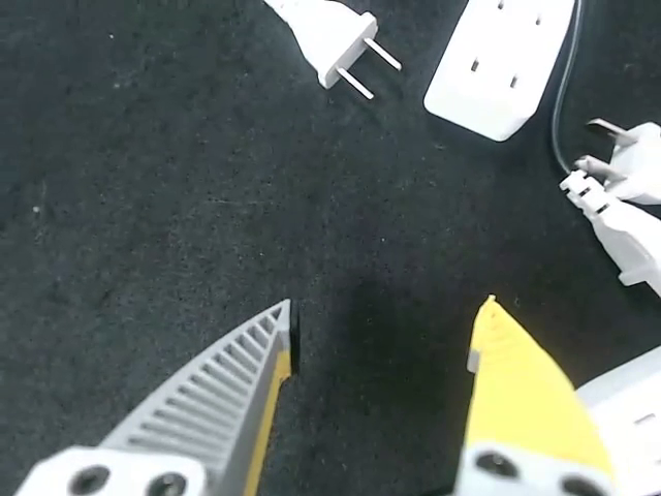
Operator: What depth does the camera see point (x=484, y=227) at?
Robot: 6.0 inches
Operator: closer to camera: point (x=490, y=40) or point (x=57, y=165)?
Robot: Point (x=490, y=40)
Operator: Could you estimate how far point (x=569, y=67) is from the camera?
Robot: 6.1 inches
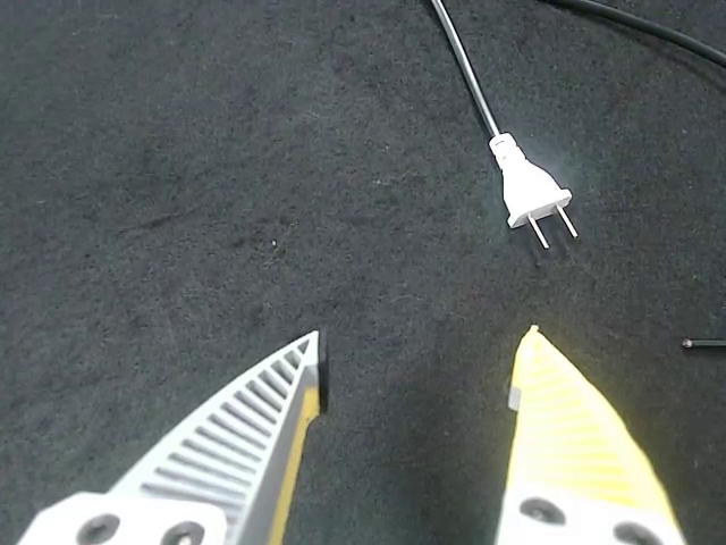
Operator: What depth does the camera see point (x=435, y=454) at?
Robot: 7.1 inches
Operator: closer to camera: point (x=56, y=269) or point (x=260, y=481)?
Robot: Point (x=260, y=481)
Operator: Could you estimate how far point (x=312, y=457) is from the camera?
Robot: 7.0 inches
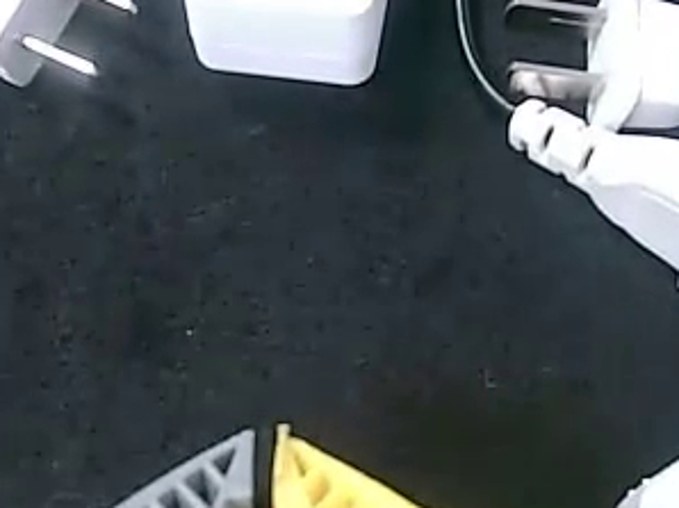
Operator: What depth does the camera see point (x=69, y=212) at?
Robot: 6.6 inches
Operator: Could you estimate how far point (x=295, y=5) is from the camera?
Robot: 6.1 inches
